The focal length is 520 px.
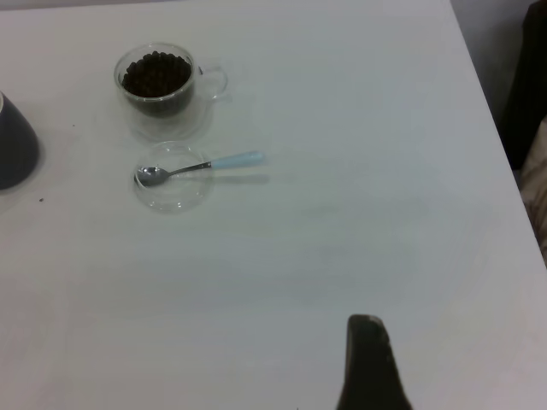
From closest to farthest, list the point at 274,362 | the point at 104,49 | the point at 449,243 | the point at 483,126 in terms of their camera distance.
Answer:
1. the point at 274,362
2. the point at 449,243
3. the point at 483,126
4. the point at 104,49

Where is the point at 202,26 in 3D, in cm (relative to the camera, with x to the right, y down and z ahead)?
(-9.0, -24.8, 70.5)

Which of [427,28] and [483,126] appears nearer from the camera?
[483,126]

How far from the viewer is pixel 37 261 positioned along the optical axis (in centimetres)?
52.5

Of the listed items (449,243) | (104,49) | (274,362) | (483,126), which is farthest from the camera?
(104,49)

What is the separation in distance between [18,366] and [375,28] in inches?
22.51

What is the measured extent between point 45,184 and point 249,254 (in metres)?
0.24

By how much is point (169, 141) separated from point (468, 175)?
0.33 metres

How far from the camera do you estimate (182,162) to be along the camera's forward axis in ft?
1.92

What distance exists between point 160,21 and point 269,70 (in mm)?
177

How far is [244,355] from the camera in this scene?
1.531 ft

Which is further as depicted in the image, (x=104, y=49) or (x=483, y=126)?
(x=104, y=49)

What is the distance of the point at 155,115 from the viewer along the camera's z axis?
0.57 metres

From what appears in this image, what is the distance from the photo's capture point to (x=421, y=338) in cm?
47.0

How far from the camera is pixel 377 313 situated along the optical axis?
0.48 m

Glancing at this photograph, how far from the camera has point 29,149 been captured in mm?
568

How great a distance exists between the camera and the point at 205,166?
578 mm

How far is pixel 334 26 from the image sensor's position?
0.70 meters

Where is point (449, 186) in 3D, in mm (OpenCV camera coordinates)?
(191, -25, 556)

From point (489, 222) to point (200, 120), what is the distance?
338 millimetres

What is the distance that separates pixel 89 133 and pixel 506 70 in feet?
2.27

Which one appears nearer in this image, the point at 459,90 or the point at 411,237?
the point at 411,237

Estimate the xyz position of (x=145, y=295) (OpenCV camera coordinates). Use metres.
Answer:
(-0.118, 0.082, 0.501)
